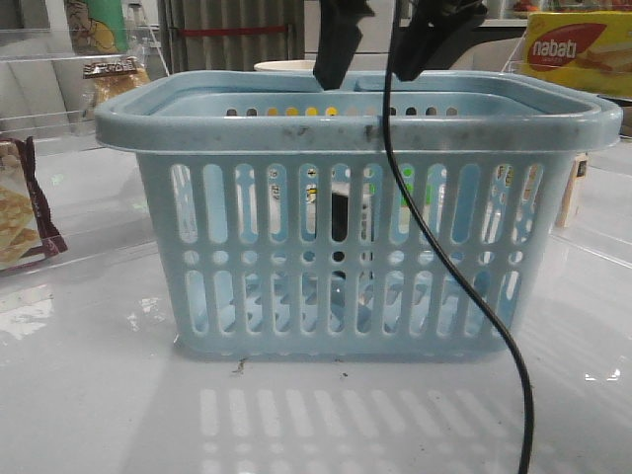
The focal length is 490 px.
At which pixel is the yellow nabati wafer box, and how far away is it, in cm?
(591, 51), 58.6 cm
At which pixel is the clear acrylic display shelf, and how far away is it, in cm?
(595, 211), 62.2 cm
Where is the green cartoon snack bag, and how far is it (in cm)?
(96, 27), 58.7 cm
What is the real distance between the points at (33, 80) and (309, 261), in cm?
157.9
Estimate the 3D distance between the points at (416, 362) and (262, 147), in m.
0.200
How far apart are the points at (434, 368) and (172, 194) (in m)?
0.219
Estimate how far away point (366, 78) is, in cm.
45.8
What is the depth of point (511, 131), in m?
0.257
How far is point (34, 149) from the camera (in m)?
0.486
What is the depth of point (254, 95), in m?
0.463
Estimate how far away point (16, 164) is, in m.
0.469
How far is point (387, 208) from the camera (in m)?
0.296
